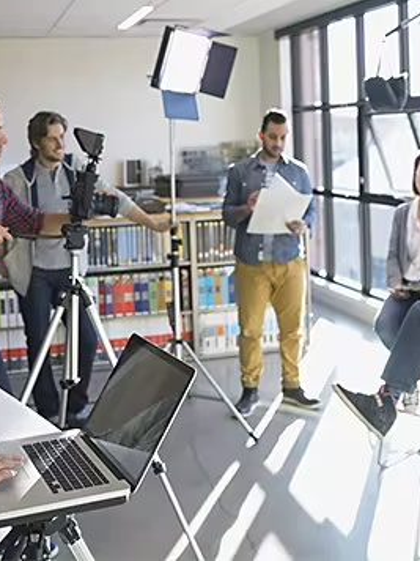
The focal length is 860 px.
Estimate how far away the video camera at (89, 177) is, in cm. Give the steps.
Edges: (85, 128), (81, 225)
Real size: about 38.1 cm
Size in pixels = sqrt((85 - 81)^2 + (225 - 128)^2) = 97 px
Distance from the camera = focal length * real size / size in pixels = 860 * 38.1 / 97 = 337.8 cm
